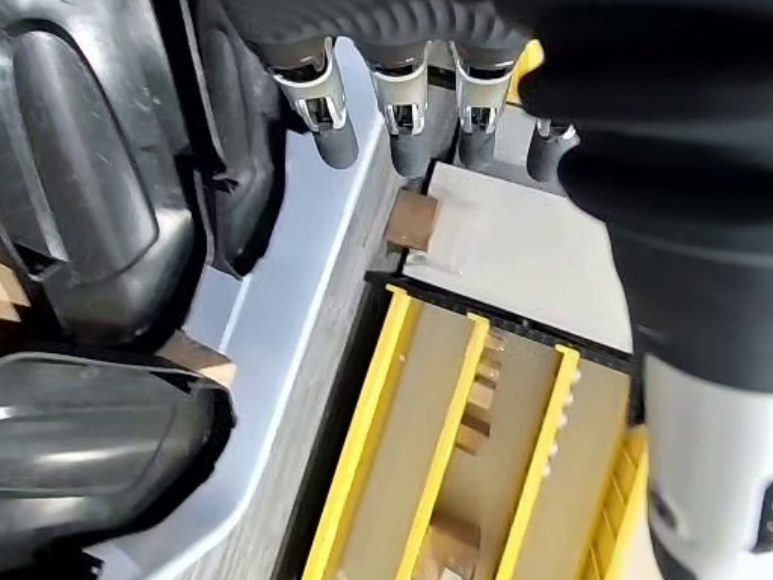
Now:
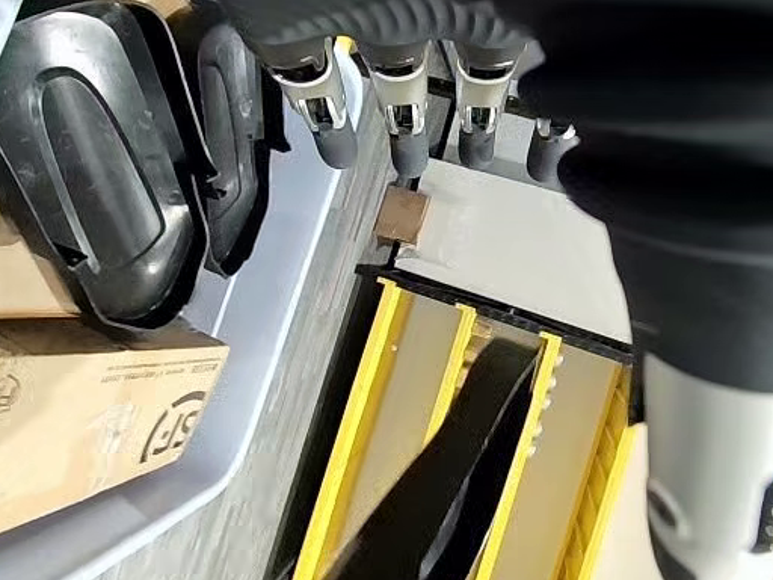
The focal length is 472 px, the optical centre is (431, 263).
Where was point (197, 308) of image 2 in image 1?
[201, 320]
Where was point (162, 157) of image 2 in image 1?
[161, 148]
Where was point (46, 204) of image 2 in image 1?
[8, 194]
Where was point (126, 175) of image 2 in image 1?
[115, 166]
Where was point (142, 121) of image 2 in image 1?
[139, 100]
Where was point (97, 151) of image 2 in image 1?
[82, 130]
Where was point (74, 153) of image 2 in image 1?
[51, 132]
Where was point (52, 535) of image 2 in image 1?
out of view
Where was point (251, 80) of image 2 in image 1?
hidden
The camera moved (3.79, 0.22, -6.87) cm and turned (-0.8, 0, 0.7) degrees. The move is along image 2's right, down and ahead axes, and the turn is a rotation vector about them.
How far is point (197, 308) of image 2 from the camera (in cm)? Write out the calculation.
Match in image 1: (201, 320)
Lens distortion: small
Corrected for the turn = (201, 320) rotated by (0.8, 0, -0.7) degrees = (202, 316)
Disparity in y = 316 - 308 = 8 px, too small to triangulate
Estimated depth: about 51.8 cm
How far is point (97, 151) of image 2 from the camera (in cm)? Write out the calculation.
Match in image 1: (82, 130)
Lens distortion: small
Corrected for the turn = (82, 130) rotated by (0.8, 0, -0.7) degrees = (79, 127)
Disparity in y = 127 - 151 = -24 px
Pixels from centre = 127 - 263 = -136 px
Depth = (focal length * move down - pixels from centre * move ahead) / disparity = (472 * 0.22 - (-136) * (-6.87)) / (-24) = (103.84 - 934.32) / (-24) = -830.48 / (-24) = 34.6 cm
